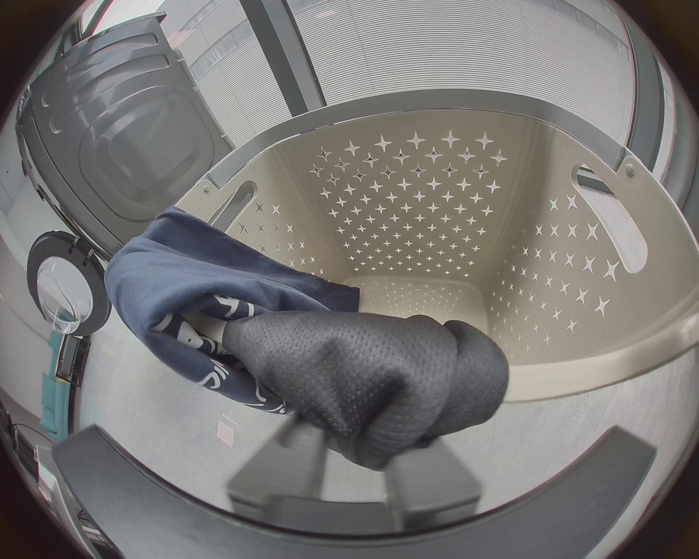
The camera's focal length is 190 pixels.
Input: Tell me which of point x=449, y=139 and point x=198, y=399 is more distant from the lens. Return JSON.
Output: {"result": "point x=198, y=399"}
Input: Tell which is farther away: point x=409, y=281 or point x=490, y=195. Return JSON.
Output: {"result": "point x=409, y=281"}
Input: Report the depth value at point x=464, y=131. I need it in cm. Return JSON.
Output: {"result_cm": 15.7}
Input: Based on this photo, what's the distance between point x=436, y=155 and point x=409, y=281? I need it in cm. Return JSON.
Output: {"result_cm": 27.4}
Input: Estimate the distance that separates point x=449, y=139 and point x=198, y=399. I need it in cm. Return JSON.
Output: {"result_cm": 77.1}
